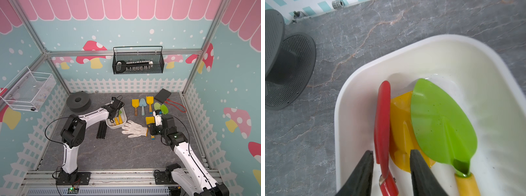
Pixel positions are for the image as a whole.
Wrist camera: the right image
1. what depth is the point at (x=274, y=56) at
16.8 cm
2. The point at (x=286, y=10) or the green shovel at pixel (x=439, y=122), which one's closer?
The green shovel at pixel (x=439, y=122)
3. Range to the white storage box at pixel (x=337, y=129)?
11.0 cm
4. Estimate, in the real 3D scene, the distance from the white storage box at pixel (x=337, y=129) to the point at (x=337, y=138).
0.9 cm
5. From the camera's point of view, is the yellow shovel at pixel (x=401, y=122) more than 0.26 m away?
No
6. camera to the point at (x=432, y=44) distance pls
11.2 cm
